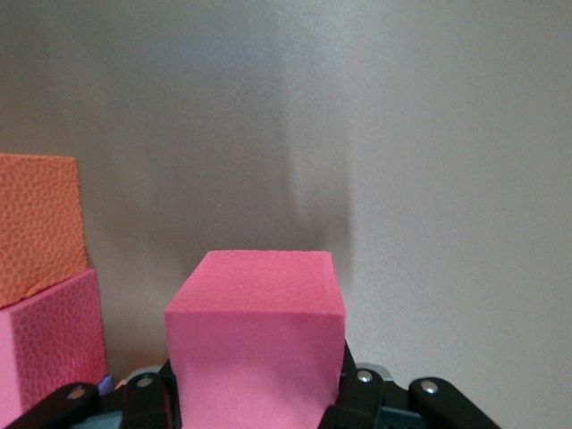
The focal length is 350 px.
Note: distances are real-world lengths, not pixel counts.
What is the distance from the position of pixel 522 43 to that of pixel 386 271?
0.138m

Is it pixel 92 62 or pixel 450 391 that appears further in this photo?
pixel 92 62

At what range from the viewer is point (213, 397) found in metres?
0.115

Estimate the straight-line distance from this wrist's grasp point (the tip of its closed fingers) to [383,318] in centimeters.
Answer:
7.0

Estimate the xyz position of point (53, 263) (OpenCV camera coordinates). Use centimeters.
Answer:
(-10.9, 2.2, 15.8)

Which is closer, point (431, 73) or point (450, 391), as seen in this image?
point (450, 391)

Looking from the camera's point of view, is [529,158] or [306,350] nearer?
[306,350]

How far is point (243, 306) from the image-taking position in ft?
0.362

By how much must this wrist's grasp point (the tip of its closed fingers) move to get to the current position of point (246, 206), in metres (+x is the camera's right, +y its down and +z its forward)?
(-0.012, -0.065, 0.021)

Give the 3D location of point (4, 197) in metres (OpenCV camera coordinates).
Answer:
(-0.111, -0.007, 0.133)

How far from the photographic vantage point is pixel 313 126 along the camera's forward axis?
0.181 metres

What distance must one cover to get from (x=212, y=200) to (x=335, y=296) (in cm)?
9.3

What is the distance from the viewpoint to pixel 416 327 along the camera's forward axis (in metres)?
0.192

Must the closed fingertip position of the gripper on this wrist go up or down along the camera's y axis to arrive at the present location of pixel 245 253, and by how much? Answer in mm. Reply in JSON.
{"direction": "up", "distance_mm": 42}

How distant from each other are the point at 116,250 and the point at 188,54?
0.111m

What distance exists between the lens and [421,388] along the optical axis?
10.4cm

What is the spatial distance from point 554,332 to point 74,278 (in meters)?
0.260

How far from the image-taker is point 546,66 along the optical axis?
0.586 feet

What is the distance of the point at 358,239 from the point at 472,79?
0.102 m

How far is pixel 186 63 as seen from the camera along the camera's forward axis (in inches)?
6.99

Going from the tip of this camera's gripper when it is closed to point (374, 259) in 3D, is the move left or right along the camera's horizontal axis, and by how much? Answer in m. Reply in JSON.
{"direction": "right", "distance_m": 0.058}

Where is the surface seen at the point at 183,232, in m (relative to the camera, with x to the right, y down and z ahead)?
(-0.056, 0.009, 0.186)

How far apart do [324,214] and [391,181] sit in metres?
0.039

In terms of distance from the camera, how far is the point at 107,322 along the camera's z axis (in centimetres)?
19.0

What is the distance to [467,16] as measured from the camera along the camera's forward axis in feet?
0.578
